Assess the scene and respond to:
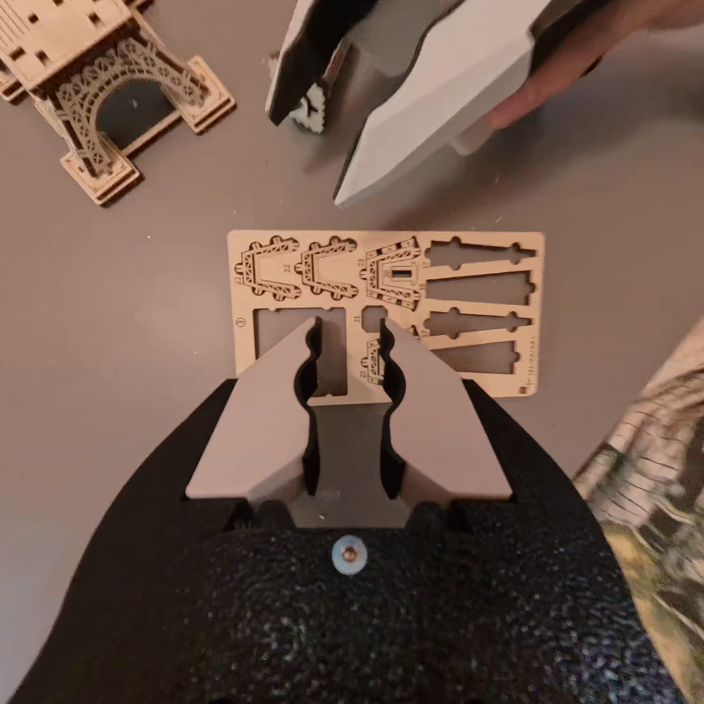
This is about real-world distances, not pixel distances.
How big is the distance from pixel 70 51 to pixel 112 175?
42 mm

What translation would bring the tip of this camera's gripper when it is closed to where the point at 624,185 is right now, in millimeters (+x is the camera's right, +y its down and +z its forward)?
(157, -81, 18)

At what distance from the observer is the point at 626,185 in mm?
170

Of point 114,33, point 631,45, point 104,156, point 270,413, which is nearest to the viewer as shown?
point 270,413

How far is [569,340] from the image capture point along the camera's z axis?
173 mm

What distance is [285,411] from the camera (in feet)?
0.27

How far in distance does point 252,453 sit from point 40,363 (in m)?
0.15

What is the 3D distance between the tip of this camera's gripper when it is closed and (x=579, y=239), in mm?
141

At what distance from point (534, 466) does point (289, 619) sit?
0.06m

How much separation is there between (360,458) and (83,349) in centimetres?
15.3

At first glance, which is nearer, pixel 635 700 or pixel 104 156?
pixel 635 700

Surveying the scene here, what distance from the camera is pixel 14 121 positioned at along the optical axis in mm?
139

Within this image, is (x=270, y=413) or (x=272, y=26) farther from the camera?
(x=272, y=26)

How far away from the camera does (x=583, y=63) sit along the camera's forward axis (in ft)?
0.31

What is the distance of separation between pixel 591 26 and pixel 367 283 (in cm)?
11.1

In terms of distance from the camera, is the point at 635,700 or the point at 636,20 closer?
the point at 635,700

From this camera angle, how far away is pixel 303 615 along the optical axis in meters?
0.04

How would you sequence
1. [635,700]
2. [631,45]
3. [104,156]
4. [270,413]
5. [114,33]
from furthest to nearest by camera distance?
[631,45]
[104,156]
[114,33]
[270,413]
[635,700]

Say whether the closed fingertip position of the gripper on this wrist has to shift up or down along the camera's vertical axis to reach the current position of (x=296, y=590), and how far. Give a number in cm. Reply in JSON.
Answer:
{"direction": "down", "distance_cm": 5.1}

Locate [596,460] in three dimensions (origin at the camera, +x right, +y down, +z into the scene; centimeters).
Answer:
(17.3, 7.7, 21.0)

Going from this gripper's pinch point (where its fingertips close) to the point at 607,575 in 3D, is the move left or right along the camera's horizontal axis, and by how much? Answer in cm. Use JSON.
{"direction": "right", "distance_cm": 4.4}

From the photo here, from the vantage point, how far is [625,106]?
0.550ft

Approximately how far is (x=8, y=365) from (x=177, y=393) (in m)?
0.08

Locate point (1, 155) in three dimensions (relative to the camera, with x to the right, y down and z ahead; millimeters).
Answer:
(-166, -93, 140)

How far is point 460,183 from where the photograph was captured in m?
0.16

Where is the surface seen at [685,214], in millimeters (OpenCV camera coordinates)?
(197, -81, 175)

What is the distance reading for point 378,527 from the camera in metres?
0.17
